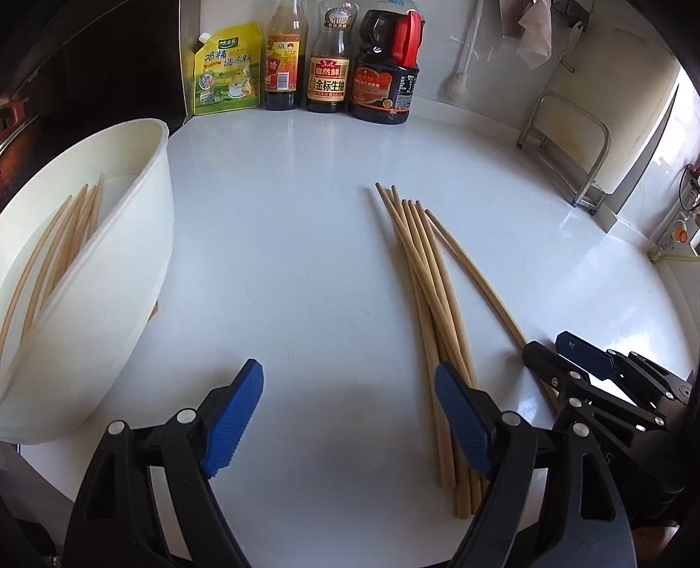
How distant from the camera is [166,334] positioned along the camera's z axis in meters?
0.13

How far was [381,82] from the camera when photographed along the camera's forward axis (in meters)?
0.30

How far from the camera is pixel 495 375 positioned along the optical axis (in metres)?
0.14

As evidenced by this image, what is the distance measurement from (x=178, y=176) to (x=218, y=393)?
25.2 cm

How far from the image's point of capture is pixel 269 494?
0.10 meters

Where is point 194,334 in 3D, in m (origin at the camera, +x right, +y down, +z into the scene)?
(-0.090, 0.024, 0.136)

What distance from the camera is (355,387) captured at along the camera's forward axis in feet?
0.43

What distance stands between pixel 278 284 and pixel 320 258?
3.4 centimetres

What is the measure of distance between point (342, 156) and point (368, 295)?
185 mm

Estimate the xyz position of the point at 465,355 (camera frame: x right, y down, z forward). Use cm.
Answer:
(6.9, 3.7, 14.5)

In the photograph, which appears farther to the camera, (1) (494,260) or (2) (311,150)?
(2) (311,150)

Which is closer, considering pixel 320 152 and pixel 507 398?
pixel 507 398

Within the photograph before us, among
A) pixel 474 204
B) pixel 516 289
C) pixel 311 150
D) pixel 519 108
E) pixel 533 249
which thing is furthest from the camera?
pixel 519 108

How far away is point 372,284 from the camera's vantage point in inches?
6.78

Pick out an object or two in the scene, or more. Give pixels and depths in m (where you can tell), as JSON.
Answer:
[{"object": "yellow pouch", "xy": [225, 74]}, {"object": "white counter", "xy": [285, 240], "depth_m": 0.185}, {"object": "white tub", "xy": [101, 271]}, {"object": "brush", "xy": [457, 83], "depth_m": 0.352}]

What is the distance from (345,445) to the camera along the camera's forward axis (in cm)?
11.5

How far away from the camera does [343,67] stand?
0.30 m

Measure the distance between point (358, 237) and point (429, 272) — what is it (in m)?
0.06
